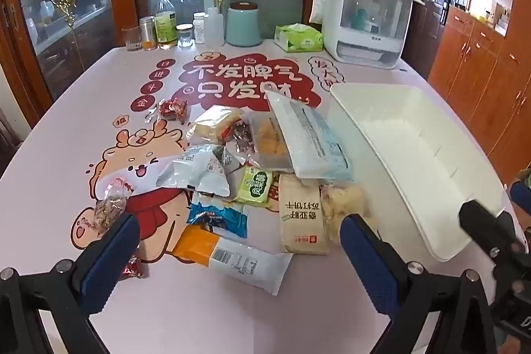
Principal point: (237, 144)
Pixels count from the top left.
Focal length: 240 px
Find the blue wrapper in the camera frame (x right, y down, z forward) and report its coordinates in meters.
(-0.012, 0.083, 0.272)
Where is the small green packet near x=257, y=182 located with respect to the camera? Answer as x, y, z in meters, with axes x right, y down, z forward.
(0.027, 0.046, 0.320)
